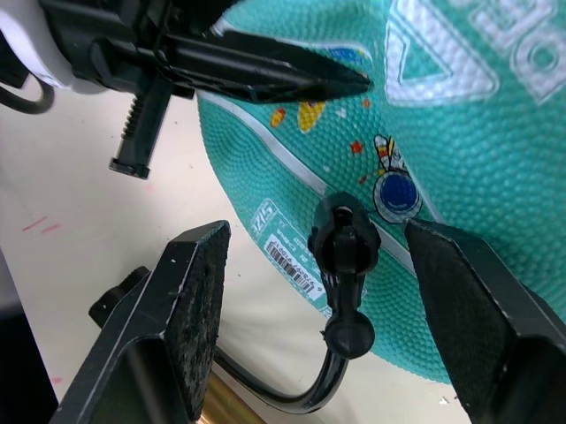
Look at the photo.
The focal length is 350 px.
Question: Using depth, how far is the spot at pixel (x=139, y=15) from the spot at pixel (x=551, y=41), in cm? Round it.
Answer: Approximately 10 cm.

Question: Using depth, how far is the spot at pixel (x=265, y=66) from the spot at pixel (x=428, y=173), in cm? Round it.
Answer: Approximately 6 cm.

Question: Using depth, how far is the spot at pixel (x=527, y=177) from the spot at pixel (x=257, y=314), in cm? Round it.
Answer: Approximately 19 cm.

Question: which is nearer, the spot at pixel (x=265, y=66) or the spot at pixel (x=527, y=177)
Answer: The spot at pixel (x=527, y=177) is nearer.

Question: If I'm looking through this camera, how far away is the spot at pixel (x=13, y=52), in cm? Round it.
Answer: Looks like 12 cm.

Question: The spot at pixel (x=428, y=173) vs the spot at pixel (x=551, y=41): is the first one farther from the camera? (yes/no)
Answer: Yes

